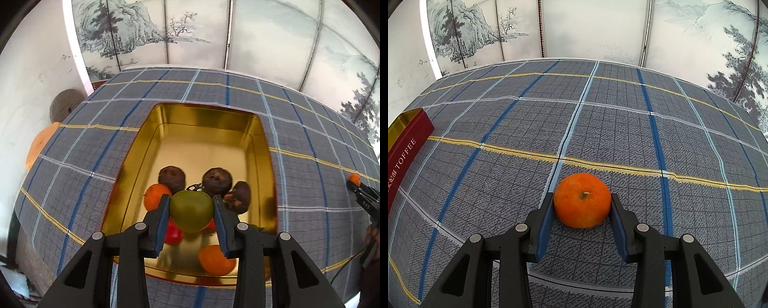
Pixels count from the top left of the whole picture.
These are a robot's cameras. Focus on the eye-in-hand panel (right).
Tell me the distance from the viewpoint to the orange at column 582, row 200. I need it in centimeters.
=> 9.6 centimeters
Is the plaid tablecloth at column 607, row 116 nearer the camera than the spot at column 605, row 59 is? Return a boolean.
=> true
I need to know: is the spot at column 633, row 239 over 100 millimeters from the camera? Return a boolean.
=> false
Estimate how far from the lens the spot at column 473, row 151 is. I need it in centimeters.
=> 16.4 centimeters
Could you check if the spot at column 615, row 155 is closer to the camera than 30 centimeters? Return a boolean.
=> true
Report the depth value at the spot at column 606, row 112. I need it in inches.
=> 8.1 inches
